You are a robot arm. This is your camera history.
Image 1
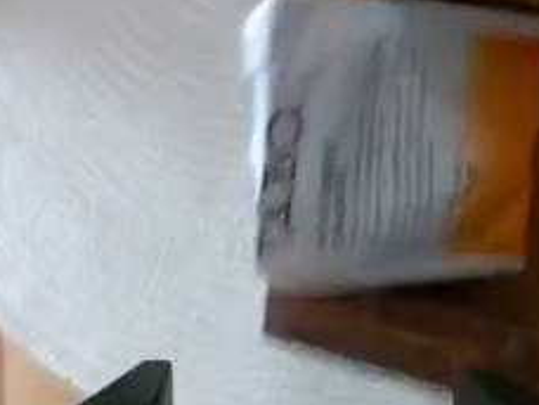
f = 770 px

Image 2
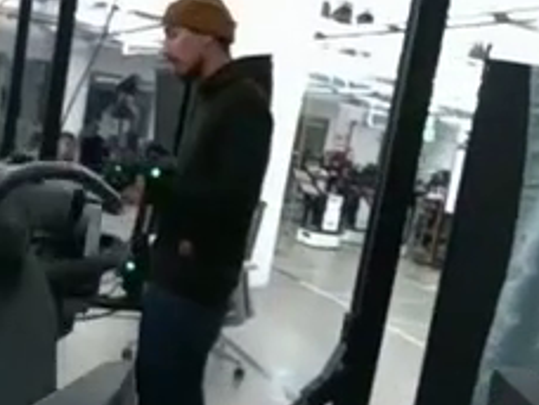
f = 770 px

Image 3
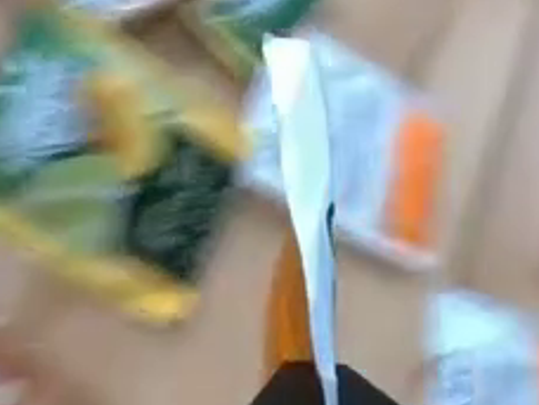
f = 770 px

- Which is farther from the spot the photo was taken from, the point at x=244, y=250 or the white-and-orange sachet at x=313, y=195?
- The point at x=244, y=250
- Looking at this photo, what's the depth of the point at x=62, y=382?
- 0.192 m
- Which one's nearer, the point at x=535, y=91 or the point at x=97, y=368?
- The point at x=97, y=368
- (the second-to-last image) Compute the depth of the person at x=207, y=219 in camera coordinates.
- 2.213 m
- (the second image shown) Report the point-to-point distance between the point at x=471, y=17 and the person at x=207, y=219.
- 2.947 m
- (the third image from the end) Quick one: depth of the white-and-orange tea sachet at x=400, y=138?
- 0.166 m
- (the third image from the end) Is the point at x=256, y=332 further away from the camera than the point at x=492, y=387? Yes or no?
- Yes
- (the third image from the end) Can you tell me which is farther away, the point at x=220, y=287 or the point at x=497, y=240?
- The point at x=220, y=287
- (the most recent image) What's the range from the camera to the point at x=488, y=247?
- 0.311 m
